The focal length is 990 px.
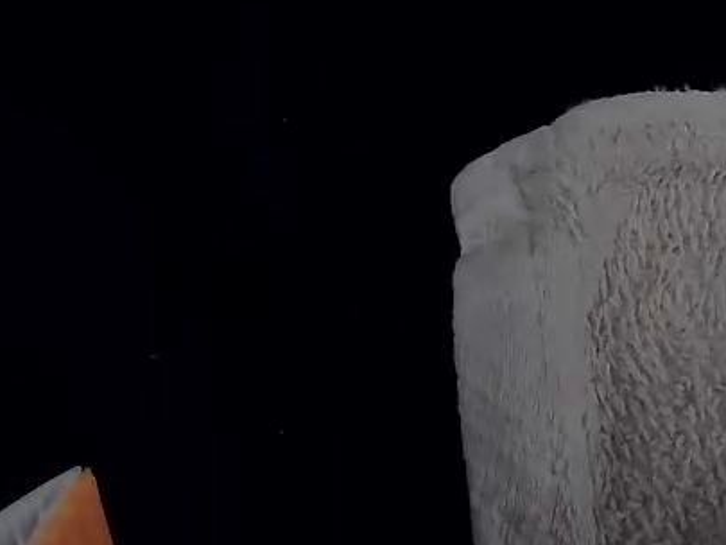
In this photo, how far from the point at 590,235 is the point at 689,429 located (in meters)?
0.033

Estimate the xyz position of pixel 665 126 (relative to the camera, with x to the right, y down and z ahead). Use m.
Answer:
(0.049, -0.024, 0.154)

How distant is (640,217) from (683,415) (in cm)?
3.2

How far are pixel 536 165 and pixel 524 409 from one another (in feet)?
0.131

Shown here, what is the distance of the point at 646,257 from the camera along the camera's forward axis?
0.146 meters

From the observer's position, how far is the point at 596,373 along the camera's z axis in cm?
13.8

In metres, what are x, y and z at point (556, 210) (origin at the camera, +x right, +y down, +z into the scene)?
(0.030, -0.010, 0.150)

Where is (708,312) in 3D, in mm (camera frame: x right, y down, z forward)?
(52, 6, 142)

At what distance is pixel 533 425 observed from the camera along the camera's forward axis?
0.444 feet

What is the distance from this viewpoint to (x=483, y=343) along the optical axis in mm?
142

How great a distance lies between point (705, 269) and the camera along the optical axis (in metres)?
0.145

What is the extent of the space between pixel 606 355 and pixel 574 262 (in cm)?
1.5

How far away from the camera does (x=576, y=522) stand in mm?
129

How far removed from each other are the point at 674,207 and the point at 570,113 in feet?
0.075

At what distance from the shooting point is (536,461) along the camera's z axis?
133mm

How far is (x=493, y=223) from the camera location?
0.151 meters

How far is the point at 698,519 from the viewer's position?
128 millimetres
